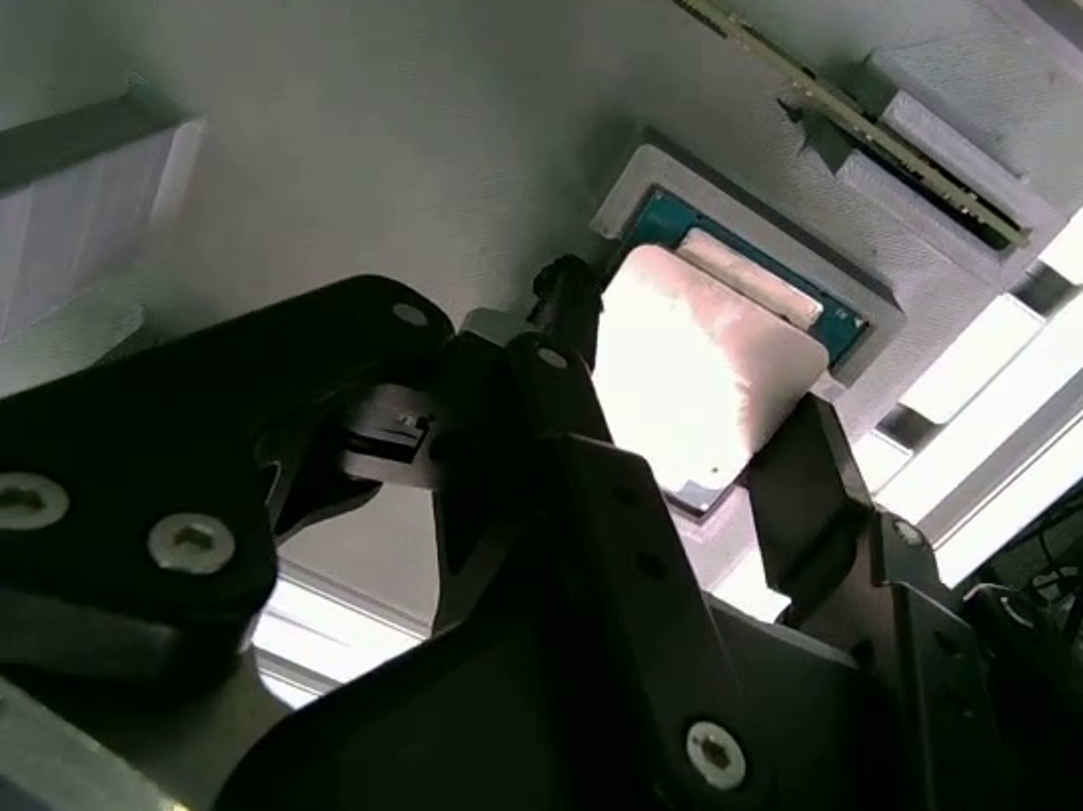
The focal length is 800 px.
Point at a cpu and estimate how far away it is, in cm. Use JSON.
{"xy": [698, 376], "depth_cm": 14.7}
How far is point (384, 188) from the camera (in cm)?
14.7
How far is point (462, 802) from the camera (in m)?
0.06
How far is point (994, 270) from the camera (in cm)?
12.5
